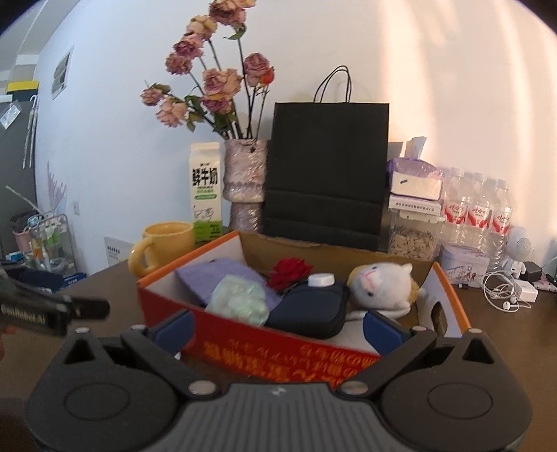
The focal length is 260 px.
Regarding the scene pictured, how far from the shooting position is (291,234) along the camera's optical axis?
57.5 centimetres

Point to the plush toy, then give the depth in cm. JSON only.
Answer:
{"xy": [380, 282], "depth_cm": 24.8}

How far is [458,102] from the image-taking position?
0.423 m

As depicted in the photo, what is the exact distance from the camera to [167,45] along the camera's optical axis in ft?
2.215

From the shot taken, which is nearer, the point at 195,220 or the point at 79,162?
the point at 195,220

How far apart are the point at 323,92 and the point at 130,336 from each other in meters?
0.642

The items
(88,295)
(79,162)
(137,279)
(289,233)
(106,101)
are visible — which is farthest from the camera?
(79,162)

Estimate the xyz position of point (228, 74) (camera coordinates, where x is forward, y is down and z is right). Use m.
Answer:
(0.431, -0.360, -0.105)

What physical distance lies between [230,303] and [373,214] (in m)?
0.365

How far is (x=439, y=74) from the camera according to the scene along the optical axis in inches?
16.47

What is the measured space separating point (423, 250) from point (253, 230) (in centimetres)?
39.0

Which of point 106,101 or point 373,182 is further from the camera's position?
point 106,101

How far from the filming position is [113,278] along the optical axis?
399 millimetres

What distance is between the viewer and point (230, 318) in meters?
0.203

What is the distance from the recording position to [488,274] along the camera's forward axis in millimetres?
408

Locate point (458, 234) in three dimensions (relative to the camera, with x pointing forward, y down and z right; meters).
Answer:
(0.477, -0.038, 0.399)

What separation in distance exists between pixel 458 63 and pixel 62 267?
86.86 inches

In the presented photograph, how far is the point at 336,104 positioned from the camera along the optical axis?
45.8 centimetres
